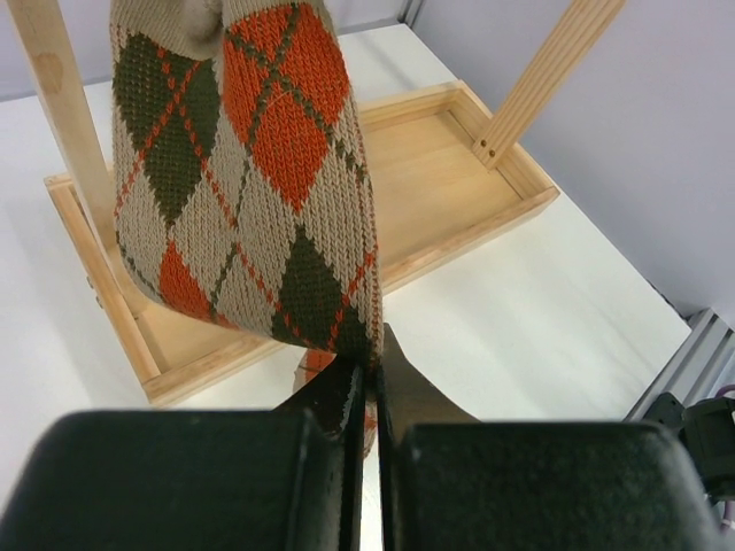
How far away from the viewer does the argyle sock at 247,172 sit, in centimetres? about 10.3 centimetres
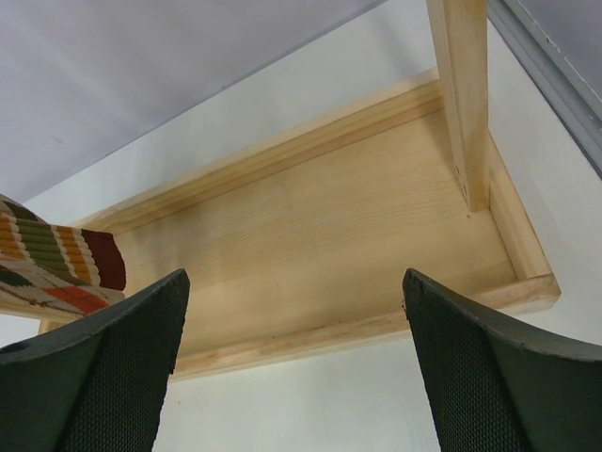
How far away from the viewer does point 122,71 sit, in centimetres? about 54.6 centimetres
